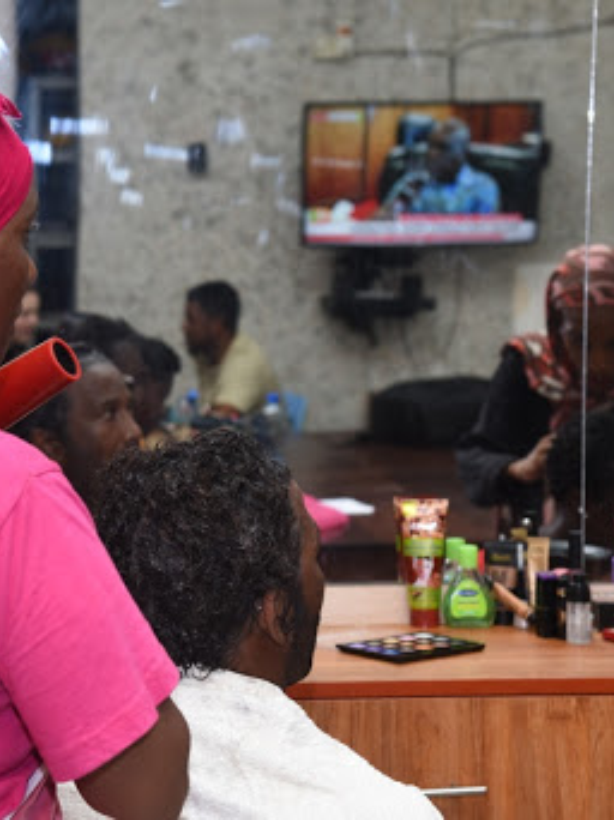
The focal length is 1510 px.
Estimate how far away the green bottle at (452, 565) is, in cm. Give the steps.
Edge pixels: (448, 536), (444, 588)
Physical size ~ 9.3 cm
Size in pixels = sqrt((448 - 444)**2 + (588 - 536)**2) = 52 px
Distance = focal length * physical size / size in pixels = 1510 * 9.3 / 52 = 270.1 cm
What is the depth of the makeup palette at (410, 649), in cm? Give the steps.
Edge pixels: (336, 646), (484, 645)
Physical size ~ 24.4 cm
Size in pixels = sqrt((484 - 336)**2 + (646 - 645)**2) = 148 px
Distance = focal length * physical size / size in pixels = 1510 * 24.4 / 148 = 248.9 cm
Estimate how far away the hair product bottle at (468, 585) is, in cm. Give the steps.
Edge pixels: (467, 542), (467, 628)
Physical size ~ 15.0 cm
Size in pixels = 628 - 542 = 86 px
Distance = focal length * physical size / size in pixels = 1510 * 15.0 / 86 = 263.4 cm
